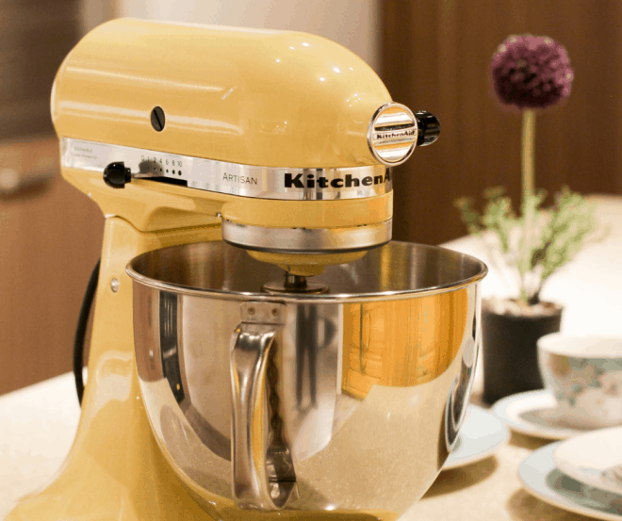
Q: How far is the white plate at (x=535, y=415) away from the black plant pot at (x=514, y=350)? Round it. Tell me briefly.
A: 6 cm
Q: Estimate the physical length of the black plant pot at (x=514, y=350) from the picture. Round it. Tell me briefly.
A: Maybe 10 cm.
Q: Estimate depth: the black power cord at (x=83, y=331). Round it. Answer in a sentence.
A: I'd say 96 cm.
Q: The stainless steel mixing bowl at (x=305, y=372) is how far from the yellow painted metal housing at (x=155, y=216)? Round it. Answer in a sentence.
A: It comes to 19 cm.
Q: Next: the black plant pot at (x=514, y=350) or the stainless steel mixing bowl at (x=305, y=372), which is closer to the camera? Answer in a sentence.
A: The stainless steel mixing bowl is the nearer one.
Q: Of the yellow painted metal housing at (x=155, y=216) and the white plate at (x=535, y=415), which lies nearer to the camera? Answer in a sentence.
A: The yellow painted metal housing is the nearer one.
Q: Is the yellow painted metal housing at (x=155, y=216)'s width bigger than 48 cm? Answer yes or no.
A: No
